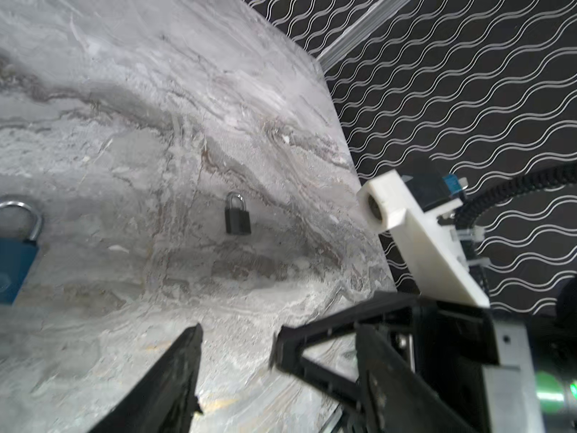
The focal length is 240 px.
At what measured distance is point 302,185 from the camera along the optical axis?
0.45 metres

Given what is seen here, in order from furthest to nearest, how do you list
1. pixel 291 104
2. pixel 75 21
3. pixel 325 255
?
pixel 291 104 → pixel 325 255 → pixel 75 21

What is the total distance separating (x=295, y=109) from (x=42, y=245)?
46.7cm

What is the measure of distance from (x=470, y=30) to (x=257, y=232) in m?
0.64

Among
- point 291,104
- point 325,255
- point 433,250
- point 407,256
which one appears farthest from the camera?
point 291,104

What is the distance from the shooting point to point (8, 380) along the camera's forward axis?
0.468 feet

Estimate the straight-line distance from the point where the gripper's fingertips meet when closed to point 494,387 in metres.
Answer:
0.09

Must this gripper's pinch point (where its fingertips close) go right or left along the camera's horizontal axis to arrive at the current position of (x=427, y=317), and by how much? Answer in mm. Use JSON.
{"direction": "right", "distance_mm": 77}

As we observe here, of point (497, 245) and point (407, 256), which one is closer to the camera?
point (407, 256)

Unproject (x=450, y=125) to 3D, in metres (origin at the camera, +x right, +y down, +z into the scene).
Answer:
(0.376, -0.200, 0.565)

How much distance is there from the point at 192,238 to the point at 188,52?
0.25m

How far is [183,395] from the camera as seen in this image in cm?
8.5

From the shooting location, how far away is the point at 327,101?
0.68 metres

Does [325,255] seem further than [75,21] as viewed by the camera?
Yes

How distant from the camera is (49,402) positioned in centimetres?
15.3

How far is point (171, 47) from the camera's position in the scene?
0.31 meters

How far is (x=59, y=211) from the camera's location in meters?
0.18

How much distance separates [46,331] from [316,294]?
0.30m

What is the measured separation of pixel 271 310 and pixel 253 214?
11.8cm

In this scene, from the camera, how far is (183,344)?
8.8 centimetres

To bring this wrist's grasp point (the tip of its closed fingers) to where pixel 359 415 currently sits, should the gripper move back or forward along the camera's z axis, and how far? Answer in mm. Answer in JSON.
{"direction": "forward", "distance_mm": 33}

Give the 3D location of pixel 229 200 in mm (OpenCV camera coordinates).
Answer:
(-77, -20, 307)

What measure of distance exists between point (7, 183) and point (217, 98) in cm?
25.1

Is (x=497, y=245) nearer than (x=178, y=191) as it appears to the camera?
No

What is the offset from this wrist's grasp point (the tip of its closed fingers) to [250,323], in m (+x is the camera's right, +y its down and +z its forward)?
(-0.040, 0.068, 0.184)

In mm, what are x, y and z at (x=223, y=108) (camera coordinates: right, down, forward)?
(-97, -150, 348)

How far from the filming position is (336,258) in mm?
458
